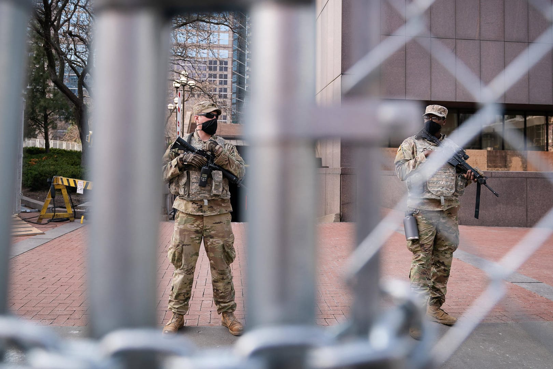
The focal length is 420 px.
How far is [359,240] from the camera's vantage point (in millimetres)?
494

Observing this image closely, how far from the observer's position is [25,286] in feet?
15.7

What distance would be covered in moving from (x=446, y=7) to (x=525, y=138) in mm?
4571

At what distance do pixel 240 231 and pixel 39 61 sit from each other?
19174mm

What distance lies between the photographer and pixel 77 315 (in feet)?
12.6

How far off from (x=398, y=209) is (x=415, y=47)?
11258 mm

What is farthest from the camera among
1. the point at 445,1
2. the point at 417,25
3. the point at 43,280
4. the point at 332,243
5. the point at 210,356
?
the point at 445,1

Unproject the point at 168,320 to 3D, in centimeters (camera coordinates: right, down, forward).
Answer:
(-96, 120, 370)

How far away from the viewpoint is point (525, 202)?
436 inches

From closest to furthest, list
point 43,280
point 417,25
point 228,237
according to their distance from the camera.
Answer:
point 417,25, point 228,237, point 43,280

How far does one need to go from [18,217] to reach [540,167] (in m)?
10.9

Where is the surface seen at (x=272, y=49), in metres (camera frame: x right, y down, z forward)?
(0.00, -0.14, 0.44)

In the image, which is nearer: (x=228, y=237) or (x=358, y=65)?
(x=358, y=65)

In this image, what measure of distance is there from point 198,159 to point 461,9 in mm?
11160

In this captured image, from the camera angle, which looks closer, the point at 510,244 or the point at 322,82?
the point at 510,244

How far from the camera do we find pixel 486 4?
1175 cm

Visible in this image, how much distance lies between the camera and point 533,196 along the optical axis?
36.4ft

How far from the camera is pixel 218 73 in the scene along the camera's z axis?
1138mm

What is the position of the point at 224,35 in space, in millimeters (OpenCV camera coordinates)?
(-1669, -4798, 13500)

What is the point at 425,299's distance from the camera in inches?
133

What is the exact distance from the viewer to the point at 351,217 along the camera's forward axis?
23.4 inches

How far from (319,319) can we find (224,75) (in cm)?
317
